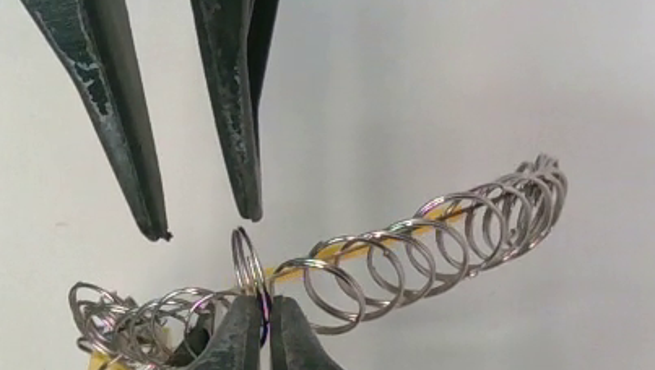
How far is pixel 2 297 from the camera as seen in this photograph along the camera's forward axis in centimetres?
29.4

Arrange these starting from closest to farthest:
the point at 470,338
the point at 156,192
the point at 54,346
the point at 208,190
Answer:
the point at 156,192 → the point at 54,346 → the point at 208,190 → the point at 470,338

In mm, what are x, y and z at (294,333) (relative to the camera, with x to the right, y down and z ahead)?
(-6, 25, 115)

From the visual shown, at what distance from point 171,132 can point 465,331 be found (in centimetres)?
17.8

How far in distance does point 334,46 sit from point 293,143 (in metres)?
0.059

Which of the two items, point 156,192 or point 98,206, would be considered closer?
point 156,192

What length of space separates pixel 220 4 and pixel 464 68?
0.896ft

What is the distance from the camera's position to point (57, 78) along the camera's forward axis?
0.324 metres

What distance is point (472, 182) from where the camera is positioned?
0.378m

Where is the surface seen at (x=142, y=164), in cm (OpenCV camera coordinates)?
(-4.0, -0.4, 15.0)

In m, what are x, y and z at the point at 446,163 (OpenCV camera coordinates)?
(0.061, -0.011, 0.376)

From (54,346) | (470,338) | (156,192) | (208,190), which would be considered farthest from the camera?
(470,338)

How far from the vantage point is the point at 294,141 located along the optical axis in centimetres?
35.3

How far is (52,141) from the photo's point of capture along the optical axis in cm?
31.6

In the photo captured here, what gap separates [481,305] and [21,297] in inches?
8.83

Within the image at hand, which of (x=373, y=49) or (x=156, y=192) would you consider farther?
(x=373, y=49)

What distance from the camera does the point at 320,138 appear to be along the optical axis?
0.357 metres

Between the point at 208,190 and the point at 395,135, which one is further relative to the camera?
the point at 395,135

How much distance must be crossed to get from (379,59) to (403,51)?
0.60 inches

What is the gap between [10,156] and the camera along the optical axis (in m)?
0.309

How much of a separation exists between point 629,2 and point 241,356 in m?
0.406

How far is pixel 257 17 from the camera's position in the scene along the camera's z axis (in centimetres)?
17.7

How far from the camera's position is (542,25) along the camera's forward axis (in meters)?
0.413
